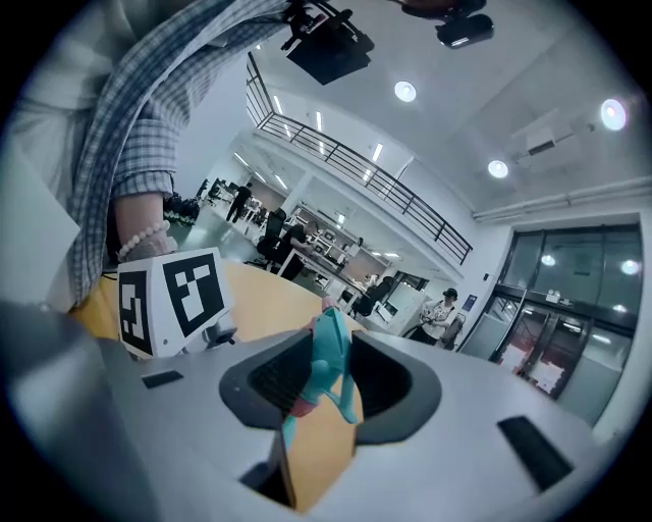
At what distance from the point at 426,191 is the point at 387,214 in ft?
4.87

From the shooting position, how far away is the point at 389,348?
7.5 centimetres

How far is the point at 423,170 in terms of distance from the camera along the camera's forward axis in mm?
3753

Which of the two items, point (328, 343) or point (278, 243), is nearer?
point (328, 343)

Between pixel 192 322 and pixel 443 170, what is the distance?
5135 mm

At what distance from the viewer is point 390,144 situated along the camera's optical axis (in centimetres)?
354.5

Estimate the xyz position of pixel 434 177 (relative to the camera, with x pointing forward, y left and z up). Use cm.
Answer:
(372.9, -310.3, 235.5)

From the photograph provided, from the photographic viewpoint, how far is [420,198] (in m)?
3.76

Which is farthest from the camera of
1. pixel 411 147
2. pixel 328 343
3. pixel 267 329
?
pixel 411 147

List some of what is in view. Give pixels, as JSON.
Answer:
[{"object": "bead bracelet", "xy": [146, 232]}]

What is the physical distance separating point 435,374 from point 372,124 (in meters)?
4.99

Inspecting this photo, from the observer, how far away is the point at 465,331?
2676 mm

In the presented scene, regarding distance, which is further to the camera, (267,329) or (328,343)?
(267,329)

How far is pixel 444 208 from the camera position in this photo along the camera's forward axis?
3725 mm

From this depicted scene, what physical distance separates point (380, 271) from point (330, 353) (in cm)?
520.6

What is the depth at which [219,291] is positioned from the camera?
12.2 cm

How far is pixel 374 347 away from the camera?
7.9 centimetres

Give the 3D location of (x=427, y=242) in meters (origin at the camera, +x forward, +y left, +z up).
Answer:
(3.635, -2.570, 0.405)
